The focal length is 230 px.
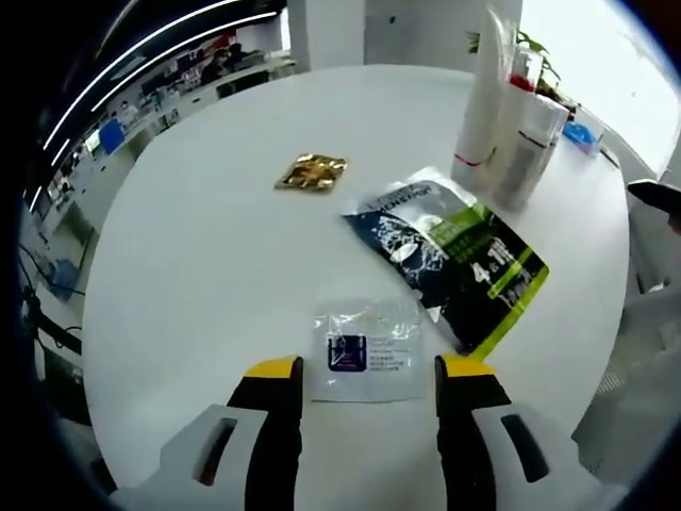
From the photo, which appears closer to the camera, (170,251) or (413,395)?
(413,395)

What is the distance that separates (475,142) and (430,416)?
21.1cm

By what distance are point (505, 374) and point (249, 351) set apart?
16.7 centimetres

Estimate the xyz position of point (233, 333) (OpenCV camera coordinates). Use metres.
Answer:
(-0.087, 0.048, 0.130)

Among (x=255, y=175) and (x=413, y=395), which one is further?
(x=255, y=175)

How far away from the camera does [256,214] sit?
7.46 inches

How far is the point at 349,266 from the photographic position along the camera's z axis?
15.8cm

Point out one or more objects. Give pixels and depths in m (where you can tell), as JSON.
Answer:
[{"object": "clear sachet", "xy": [367, 349]}, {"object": "bottles", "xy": [529, 133], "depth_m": 0.123}, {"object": "white tube", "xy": [482, 92], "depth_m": 0.118}]

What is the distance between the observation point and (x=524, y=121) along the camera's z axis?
0.406 ft

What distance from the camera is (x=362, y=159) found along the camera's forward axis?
9.23 inches

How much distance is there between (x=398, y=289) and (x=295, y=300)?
69 millimetres

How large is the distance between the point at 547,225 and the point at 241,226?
0.315 m

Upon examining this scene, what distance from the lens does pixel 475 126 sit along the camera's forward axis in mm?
147

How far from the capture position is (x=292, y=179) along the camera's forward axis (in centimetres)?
21.5

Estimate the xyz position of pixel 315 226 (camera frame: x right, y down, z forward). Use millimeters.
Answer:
(-38, -29, 179)

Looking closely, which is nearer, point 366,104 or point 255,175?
point 255,175

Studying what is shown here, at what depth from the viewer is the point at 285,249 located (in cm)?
16.7

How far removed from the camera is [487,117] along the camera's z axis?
13.6 cm
